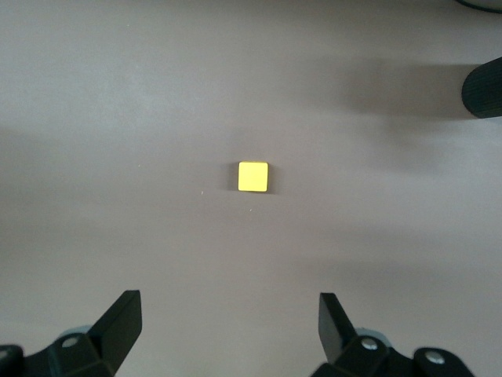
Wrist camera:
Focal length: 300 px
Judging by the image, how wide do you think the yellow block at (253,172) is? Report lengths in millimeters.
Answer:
49
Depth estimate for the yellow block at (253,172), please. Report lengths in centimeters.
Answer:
52.6
